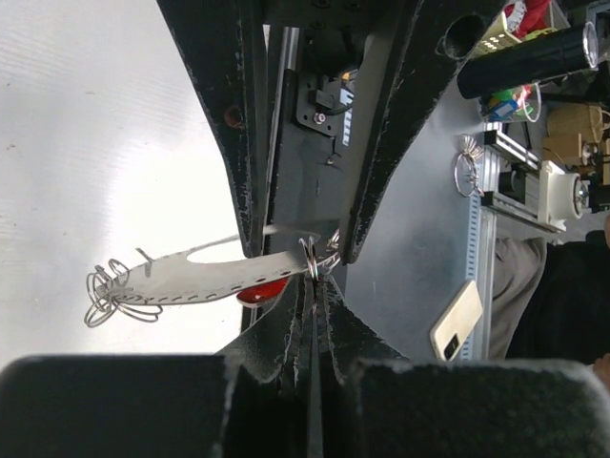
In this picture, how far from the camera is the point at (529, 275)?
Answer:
971 mm.
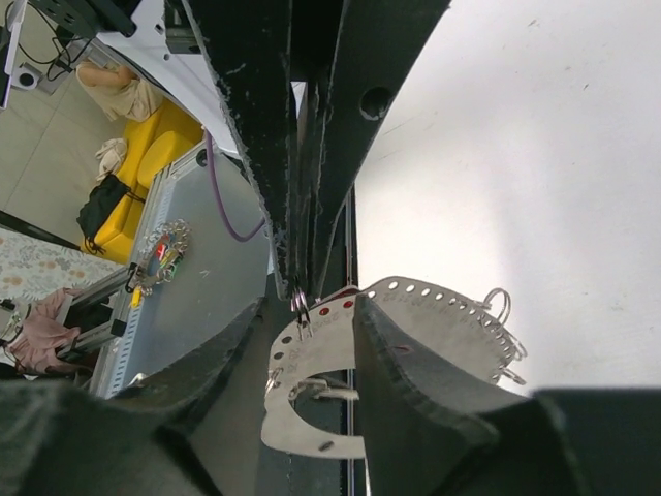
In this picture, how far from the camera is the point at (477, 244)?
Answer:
435 mm.
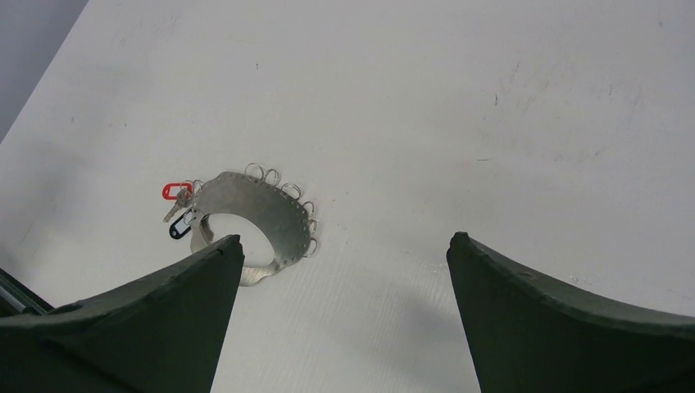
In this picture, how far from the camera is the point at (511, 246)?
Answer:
320 mm.
